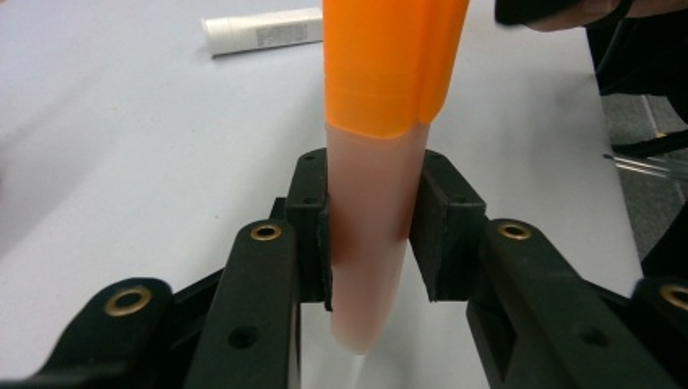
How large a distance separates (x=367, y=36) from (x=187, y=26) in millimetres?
291

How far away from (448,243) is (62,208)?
18.7cm

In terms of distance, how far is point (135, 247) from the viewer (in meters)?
0.159

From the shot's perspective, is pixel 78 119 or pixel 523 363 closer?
pixel 523 363

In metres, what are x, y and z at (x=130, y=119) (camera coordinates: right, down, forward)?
(-0.132, -0.047, 0.216)

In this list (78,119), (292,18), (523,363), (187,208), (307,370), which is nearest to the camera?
(523,363)

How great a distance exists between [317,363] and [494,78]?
21.9 centimetres

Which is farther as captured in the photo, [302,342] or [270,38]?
[270,38]

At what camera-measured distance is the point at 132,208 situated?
0.568 ft

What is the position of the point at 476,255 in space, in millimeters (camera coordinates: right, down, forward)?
(30, 14, 81)

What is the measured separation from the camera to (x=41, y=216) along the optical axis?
16.9cm

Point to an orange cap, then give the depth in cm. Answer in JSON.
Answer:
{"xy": [390, 65], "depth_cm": 6.3}

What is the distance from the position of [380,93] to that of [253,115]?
16.8 cm

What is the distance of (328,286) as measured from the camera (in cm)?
8.4

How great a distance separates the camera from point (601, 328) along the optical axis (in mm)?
50

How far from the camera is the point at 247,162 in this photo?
0.193 metres

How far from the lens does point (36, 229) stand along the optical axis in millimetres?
164

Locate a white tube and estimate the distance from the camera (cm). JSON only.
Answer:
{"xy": [260, 29], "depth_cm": 25.3}

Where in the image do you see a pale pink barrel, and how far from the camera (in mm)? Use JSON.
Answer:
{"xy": [369, 243], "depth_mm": 90}

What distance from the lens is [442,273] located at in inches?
3.31
